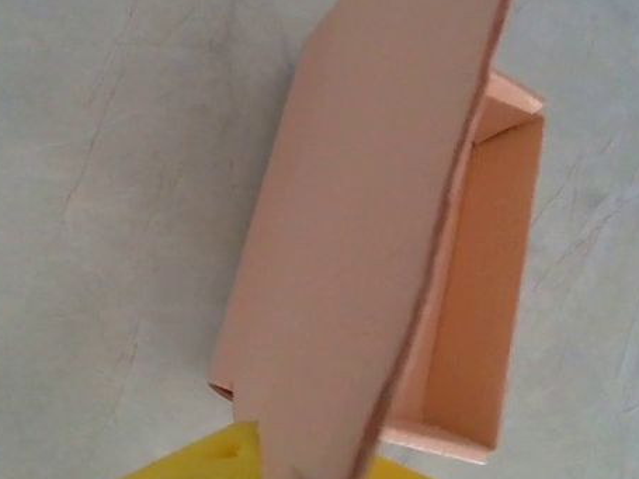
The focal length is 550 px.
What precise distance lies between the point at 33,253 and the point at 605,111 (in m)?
0.31

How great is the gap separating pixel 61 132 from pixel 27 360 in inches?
3.50

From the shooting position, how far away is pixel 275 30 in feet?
0.83

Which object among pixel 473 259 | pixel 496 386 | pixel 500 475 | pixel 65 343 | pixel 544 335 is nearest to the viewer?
pixel 65 343

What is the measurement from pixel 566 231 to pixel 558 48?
10.3 cm

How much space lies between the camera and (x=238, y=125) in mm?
240

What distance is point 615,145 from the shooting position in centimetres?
33.1

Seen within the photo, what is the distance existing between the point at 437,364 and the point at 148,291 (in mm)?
128

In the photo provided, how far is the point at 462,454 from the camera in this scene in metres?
0.21

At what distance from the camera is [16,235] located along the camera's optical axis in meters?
0.20

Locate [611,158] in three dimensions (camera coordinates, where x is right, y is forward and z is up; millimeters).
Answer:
(164, 328, 46)

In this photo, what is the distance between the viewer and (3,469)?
188mm

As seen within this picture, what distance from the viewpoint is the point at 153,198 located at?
22.1cm

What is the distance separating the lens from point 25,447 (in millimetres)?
192

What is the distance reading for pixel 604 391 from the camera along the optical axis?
306mm

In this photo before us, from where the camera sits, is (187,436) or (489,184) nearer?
(187,436)

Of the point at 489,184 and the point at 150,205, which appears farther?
the point at 489,184

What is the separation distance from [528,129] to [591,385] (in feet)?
0.48

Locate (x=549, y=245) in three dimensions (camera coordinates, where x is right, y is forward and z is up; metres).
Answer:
(0.120, 0.303, -0.003)

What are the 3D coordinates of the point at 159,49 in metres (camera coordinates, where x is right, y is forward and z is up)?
(-0.068, 0.229, 0.081)

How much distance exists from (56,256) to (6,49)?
0.08 m

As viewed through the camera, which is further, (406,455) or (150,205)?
(406,455)

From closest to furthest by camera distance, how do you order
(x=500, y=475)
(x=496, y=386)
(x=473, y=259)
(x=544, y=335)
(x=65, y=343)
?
1. (x=65, y=343)
2. (x=496, y=386)
3. (x=473, y=259)
4. (x=500, y=475)
5. (x=544, y=335)
